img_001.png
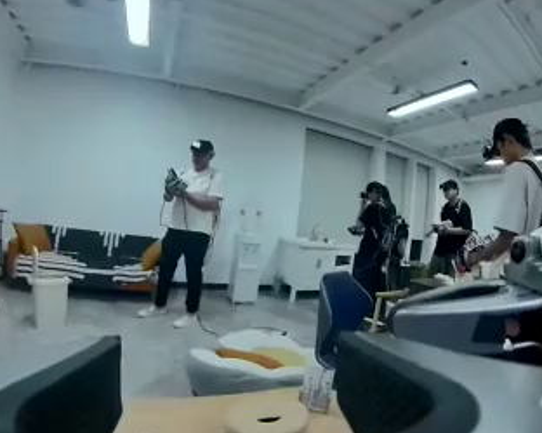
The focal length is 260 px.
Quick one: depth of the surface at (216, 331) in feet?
7.3
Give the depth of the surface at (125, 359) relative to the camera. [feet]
4.9
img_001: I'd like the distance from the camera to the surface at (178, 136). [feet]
10.6
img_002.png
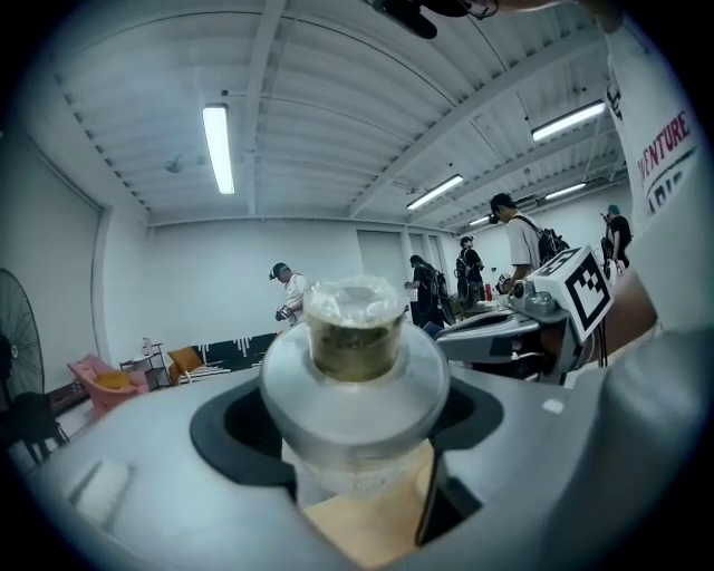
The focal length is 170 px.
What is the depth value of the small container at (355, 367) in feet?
0.2
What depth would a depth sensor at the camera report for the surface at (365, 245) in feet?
13.2
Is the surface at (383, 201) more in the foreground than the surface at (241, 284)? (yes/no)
No.
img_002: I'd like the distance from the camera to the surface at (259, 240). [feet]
9.1
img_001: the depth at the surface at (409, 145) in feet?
16.0
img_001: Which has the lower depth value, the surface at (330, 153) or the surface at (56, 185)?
surface at (56, 185)
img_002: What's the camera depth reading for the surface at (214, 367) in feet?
5.9
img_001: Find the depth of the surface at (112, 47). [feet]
8.2
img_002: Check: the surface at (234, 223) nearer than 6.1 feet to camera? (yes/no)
No.
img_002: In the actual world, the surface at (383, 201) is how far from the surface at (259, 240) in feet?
8.6
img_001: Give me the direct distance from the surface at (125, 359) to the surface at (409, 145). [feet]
18.3
